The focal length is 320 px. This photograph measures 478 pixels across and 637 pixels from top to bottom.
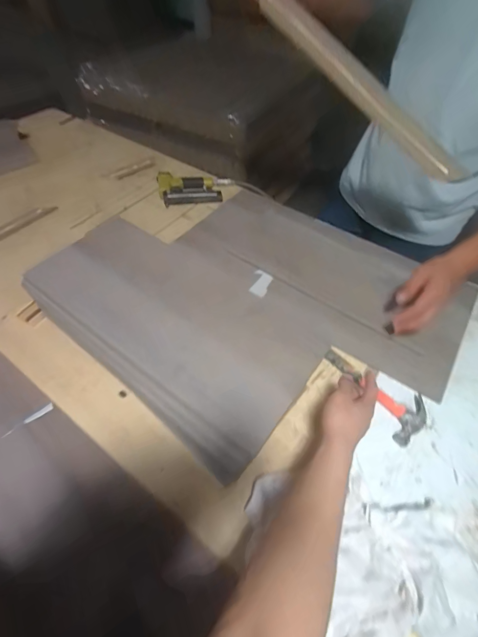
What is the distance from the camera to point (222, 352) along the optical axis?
19.91 inches

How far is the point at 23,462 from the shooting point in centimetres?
52.9

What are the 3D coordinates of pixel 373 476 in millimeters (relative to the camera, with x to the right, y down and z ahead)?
(226, 265, 532)

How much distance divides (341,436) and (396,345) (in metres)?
0.373

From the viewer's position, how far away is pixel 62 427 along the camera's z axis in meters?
0.570

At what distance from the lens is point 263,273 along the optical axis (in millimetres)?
803

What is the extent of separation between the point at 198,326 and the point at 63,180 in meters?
0.849

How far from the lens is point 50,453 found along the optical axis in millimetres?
545

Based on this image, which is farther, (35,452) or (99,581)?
(35,452)

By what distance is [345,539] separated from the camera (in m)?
0.419

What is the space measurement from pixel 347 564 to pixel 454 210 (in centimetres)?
84.5

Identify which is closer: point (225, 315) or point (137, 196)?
point (225, 315)

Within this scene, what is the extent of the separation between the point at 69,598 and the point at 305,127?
2175 mm

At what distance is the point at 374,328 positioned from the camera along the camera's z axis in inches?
28.43

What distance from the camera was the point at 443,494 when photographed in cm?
52.1

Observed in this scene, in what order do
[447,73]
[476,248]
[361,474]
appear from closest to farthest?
[361,474] < [476,248] < [447,73]

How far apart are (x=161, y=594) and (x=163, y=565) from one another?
0.032 m

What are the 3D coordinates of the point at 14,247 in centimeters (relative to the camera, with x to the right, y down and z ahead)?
(-59.4, -18.8, 83.7)

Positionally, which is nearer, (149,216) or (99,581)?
(99,581)

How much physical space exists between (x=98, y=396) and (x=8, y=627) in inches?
12.44

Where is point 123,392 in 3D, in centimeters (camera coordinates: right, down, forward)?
(-22.2, 14.3, 60.7)

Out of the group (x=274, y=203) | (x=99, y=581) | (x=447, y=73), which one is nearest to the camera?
(x=99, y=581)

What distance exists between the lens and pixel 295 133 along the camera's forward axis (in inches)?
73.89
